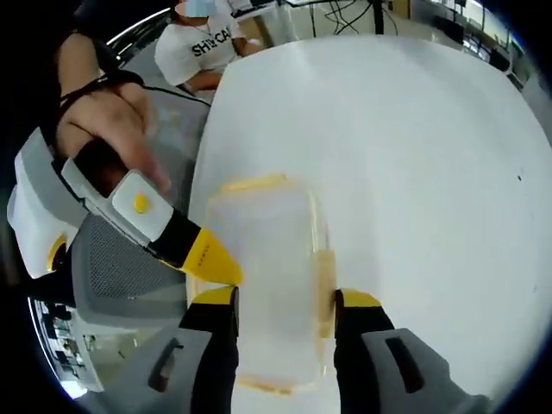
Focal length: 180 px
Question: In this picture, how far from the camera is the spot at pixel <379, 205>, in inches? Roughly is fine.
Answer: It's about 7 inches away.

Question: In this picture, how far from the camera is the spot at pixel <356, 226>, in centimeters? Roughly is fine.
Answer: Close to 18 centimeters.

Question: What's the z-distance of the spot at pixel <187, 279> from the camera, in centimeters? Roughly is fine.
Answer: 23 centimeters from the camera.

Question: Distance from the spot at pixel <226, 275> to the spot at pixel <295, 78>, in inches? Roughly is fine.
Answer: My estimate is 14 inches.

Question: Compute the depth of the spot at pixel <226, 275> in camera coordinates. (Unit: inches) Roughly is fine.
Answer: 4 inches or so.

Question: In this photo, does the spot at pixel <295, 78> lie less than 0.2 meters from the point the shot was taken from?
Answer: no

